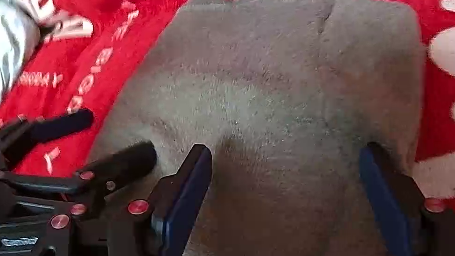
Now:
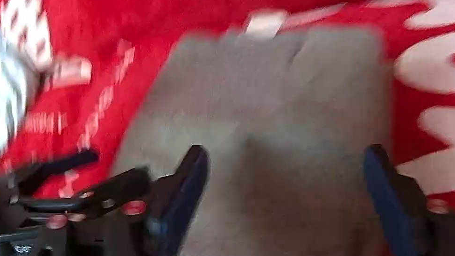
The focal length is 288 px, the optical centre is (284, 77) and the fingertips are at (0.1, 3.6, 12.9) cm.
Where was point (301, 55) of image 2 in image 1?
[328, 24]
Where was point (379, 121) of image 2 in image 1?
[410, 105]
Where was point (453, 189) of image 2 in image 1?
out of view
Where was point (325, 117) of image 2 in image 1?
[352, 95]
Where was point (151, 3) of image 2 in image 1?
out of view
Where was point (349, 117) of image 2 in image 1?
[378, 98]
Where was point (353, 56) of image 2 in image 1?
[386, 30]
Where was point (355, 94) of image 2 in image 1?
[387, 72]
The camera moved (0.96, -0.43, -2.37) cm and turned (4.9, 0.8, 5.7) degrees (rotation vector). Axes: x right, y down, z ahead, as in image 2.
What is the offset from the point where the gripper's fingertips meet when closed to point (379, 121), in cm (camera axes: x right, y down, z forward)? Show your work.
In image 1: (410, 105)
Lens distortion: too large to triangulate
Depth ≈ 16.7 cm
Right of the camera ≈ 5.8 cm
Down from the camera ≈ 2.7 cm
Offset = (right, down, depth) − fingertips = (5.8, 2.7, 16.7) − (0.1, 3.6, 12.9) = (5.7, -0.9, 3.8) cm
Between the fingers? no
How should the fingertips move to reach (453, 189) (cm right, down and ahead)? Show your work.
In image 1: out of view, so can't triangulate
Depth ≈ 13.4 cm
Right of the camera ≈ 9.6 cm
Down from the camera ≈ 6.4 cm
Offset = (right, down, depth) − fingertips = (9.6, 6.4, 13.4) − (0.1, 3.6, 12.9) = (9.5, 2.8, 0.5) cm
Between the fingers? no
